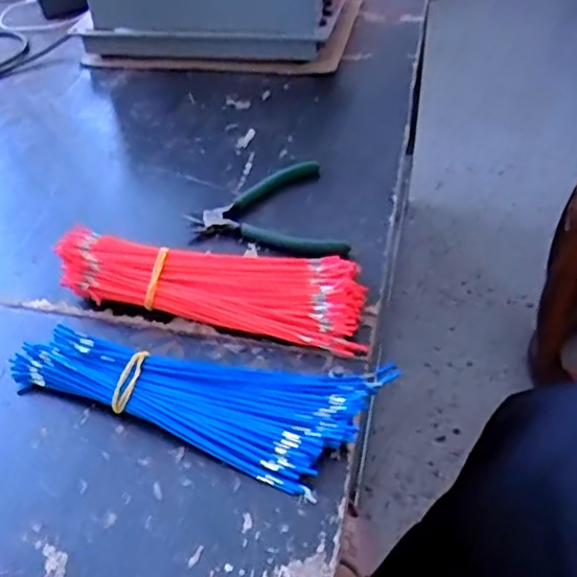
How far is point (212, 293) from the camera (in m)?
0.523
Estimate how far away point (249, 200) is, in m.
0.633
